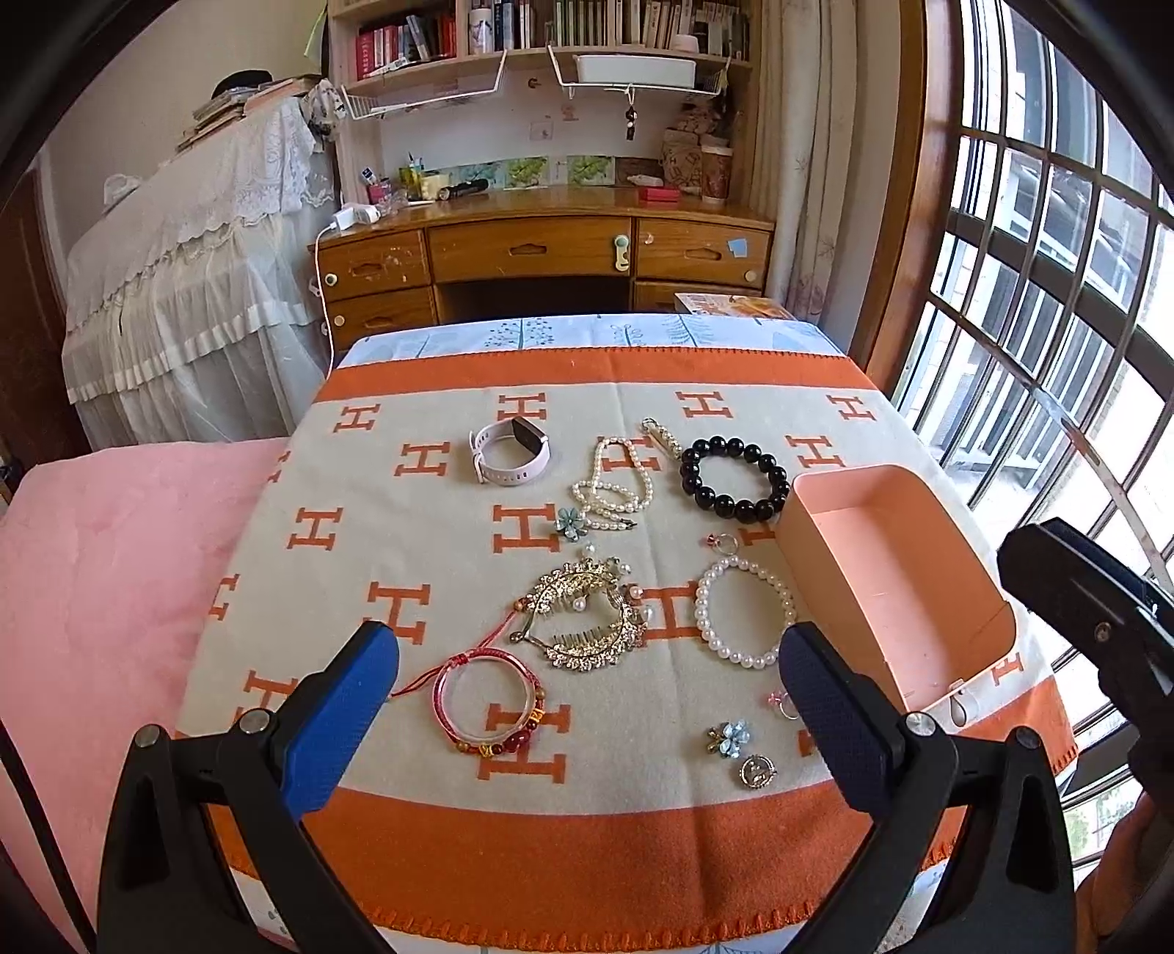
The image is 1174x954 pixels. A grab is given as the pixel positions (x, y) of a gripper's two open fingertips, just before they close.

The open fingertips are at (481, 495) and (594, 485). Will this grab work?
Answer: No

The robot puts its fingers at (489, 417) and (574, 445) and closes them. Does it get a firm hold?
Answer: No

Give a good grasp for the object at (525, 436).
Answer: [[461, 463], [560, 446]]

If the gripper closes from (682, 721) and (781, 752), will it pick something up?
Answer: Yes

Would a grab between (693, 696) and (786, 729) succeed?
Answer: No

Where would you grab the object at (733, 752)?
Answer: [[699, 733], [764, 746]]

